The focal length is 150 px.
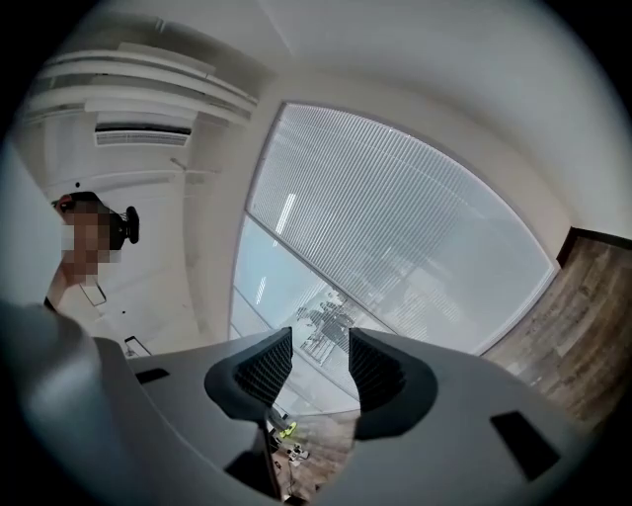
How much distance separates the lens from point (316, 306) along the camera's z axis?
44.95 inches

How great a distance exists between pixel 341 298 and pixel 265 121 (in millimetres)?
1551

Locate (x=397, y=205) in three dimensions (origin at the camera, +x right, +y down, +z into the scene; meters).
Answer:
(0.427, -0.251, 0.726)

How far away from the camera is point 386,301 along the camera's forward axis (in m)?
0.870

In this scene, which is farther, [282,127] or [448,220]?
[282,127]

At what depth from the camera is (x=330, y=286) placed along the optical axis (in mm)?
1033

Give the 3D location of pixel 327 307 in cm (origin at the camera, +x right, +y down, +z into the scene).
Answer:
(7.4, 42.7, 109.5)

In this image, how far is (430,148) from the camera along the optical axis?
56.8cm

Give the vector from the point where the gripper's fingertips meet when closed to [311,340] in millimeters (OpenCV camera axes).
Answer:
(-50, 775, 1169)

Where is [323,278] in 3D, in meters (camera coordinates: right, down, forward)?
(0.041, 0.186, 1.041)

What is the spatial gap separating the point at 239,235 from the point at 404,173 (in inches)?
58.26

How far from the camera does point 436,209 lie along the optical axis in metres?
0.631

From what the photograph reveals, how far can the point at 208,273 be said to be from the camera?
1978 millimetres

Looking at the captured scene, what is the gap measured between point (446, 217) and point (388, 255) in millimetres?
375

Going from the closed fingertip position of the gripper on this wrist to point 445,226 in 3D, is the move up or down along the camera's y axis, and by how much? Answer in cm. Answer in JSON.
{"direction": "up", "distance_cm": 18.2}

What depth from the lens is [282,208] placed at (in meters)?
1.087

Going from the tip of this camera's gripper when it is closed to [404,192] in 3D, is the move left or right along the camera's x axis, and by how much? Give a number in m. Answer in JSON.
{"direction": "right", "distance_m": 0.463}

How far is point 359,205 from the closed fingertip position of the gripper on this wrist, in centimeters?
82.6

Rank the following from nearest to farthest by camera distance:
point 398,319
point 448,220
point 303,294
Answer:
point 448,220, point 398,319, point 303,294

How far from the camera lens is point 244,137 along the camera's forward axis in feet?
3.681

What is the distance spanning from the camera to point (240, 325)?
6.413 feet

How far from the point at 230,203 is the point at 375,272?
1491 millimetres

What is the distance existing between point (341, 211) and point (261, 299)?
3.996ft

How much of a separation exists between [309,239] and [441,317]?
1002 mm

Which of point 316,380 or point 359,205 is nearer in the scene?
point 359,205

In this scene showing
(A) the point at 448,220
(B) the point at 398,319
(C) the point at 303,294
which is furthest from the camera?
(C) the point at 303,294
